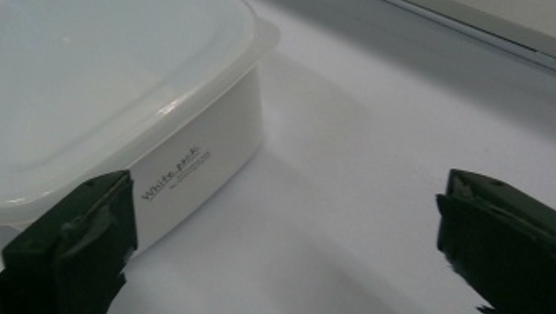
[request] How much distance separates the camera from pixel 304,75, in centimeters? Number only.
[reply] 20.3
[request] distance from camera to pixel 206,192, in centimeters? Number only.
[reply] 15.9
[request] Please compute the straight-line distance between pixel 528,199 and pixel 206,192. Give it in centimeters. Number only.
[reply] 11.8
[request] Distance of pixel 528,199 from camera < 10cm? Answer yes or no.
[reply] yes
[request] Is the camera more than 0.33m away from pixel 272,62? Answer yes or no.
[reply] no
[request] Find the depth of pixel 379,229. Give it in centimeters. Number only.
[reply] 15.0
